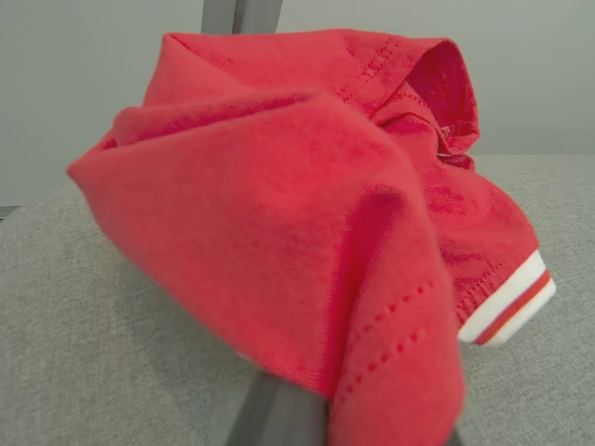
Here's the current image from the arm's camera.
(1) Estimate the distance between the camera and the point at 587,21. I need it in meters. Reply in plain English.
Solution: The camera is 0.571 meters from the point at 587,21.
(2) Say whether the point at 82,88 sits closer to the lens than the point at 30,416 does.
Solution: nope
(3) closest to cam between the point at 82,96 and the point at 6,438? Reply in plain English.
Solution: The point at 6,438 is closer to the camera.
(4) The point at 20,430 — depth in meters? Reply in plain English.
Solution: Estimated at 0.150 meters.
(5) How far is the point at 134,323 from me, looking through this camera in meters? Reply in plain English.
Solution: 0.174 meters from the camera.
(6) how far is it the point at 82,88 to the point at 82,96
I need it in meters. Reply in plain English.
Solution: Estimated: 0.010 meters.
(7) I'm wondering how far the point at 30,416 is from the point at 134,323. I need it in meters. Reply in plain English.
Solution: Looks like 0.044 meters.
